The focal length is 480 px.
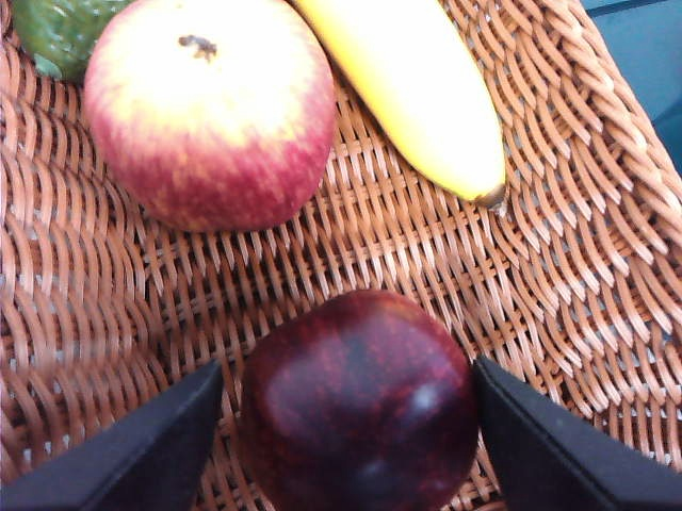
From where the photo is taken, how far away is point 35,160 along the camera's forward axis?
0.483ft

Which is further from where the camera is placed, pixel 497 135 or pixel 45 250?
pixel 497 135

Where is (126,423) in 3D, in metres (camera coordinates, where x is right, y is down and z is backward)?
(-0.041, 0.031, -0.090)

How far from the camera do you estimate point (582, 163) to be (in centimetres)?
15.6

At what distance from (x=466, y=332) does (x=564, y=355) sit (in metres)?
0.034

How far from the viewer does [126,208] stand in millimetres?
174

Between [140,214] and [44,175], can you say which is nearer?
[44,175]

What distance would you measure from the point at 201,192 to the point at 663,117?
8.11 inches

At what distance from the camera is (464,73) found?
162mm

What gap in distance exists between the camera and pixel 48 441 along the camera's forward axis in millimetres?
118

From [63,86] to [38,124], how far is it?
22 millimetres

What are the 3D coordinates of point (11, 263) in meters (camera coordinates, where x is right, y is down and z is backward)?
(-0.087, 0.002, -0.126)

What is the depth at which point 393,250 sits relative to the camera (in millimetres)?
183

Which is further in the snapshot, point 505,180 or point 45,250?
point 505,180

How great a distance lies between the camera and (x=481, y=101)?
0.163m

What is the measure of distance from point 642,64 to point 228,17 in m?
0.196

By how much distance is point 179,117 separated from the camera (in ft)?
0.393

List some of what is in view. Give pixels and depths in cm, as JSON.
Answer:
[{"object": "banana", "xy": [410, 89], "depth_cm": 16.0}, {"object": "basket", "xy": [554, 277], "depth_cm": 16.9}]
